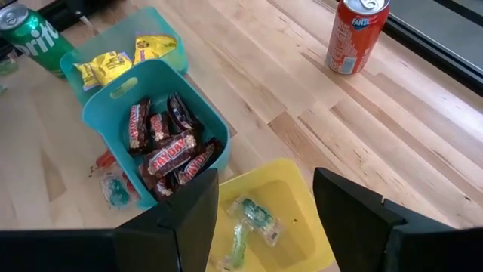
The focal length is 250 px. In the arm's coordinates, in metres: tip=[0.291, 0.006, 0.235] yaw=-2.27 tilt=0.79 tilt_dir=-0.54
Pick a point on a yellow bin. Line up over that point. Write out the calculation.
Yellow bin: at (274, 185)
Spot straight below the gripper: (282, 223)
Offset right in the picture: about -0.010 m
Offset up in the picture: about 0.052 m
Picture right, in the arm's axes = (cos(yaw), sin(yaw)) = (cos(-2.27), sin(-2.27)) = (-0.644, -0.765)
Picture up, in the arm's axes = (-sin(yaw), cos(yaw)) = (0.765, -0.644)
Move = offset right * picture right + offset up * picture up = -0.010 * (-0.644, -0.765) + 0.052 * (0.765, -0.644) = (0.046, -0.026) m
New position = tip + move = (0.291, 0.006) + (0.046, -0.026) = (0.337, -0.020) m
Length of the move = sqrt(0.046^2 + (-0.026)^2) = 0.053 m
Lined up before the move (within 0.02 m)? 0.053 >= 0.02, so no
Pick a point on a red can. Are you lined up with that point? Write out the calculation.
Red can: at (361, 14)
Spot straight below the gripper: (282, 223)
Offset right in the picture: about 0.113 m
Offset up in the picture: about 0.235 m
Picture right, in the arm's axes = (cos(yaw), sin(yaw)) = (cos(-2.27), sin(-2.27)) = (-0.644, -0.765)
Picture up, in the arm's axes = (-sin(yaw), cos(yaw)) = (0.765, -0.644)
Move = offset right * picture right + offset up * picture up = 0.113 * (-0.644, -0.765) + 0.235 * (0.765, -0.644) = (0.107, -0.238) m
New position = tip + move = (0.291, 0.006) + (0.107, -0.238) = (0.398, -0.232) m
Length of the move = sqrt(0.107^2 + (-0.238)^2) = 0.261 m
Lined up (within 0.02 m)? 0.261 >= 0.02, so no
